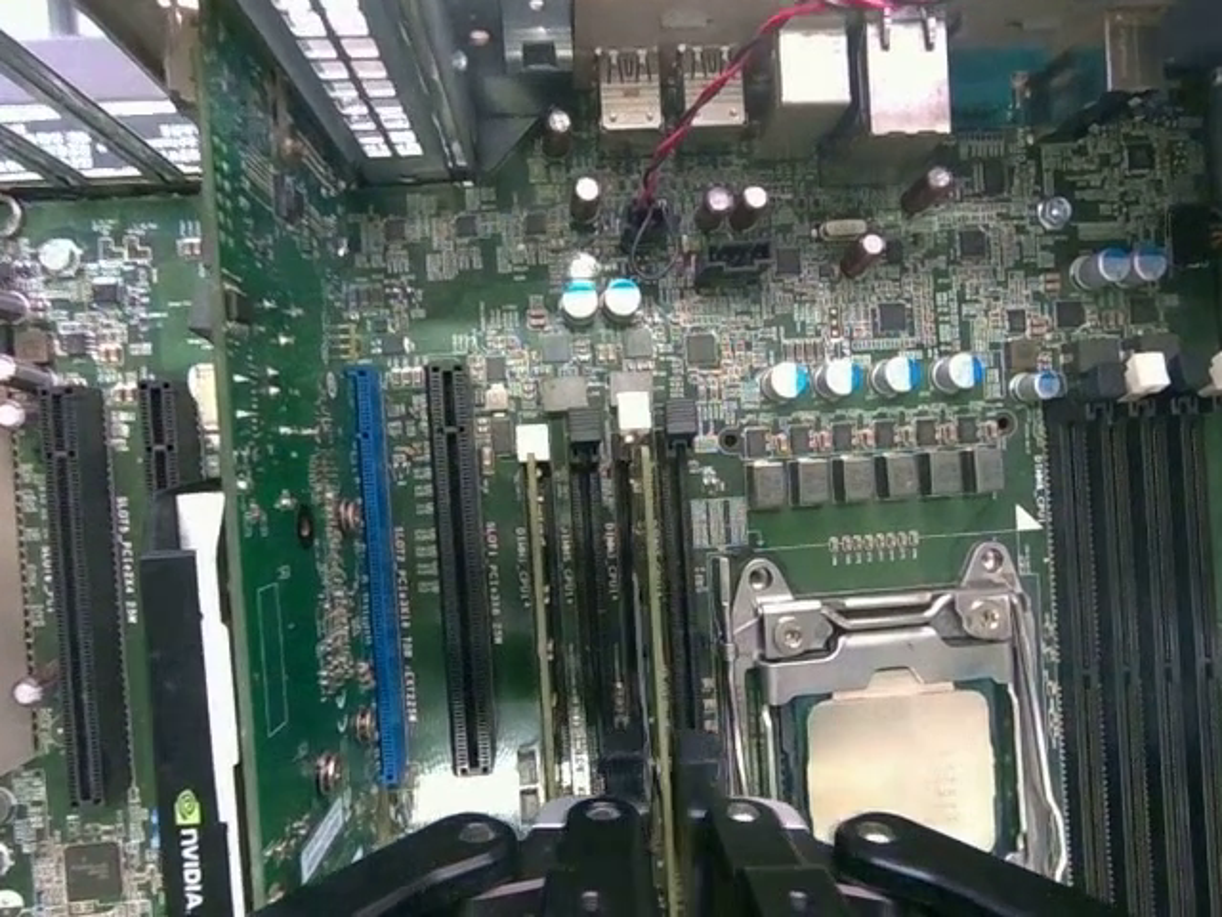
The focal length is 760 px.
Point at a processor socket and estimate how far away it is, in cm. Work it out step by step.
Position in the image: (900, 746)
Edges: (727, 727), (1043, 709)
Size in the image = √((1043 - 727)² + (727 - 709)²) = 317 px
Physical size ≈ 7.7 cm
Distance from the camera = focal length · physical size / size in the image = 760 · 7.7 / 317 = 18.5 cm
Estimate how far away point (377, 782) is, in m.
0.16
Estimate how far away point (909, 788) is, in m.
0.17
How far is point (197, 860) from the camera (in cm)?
10.1
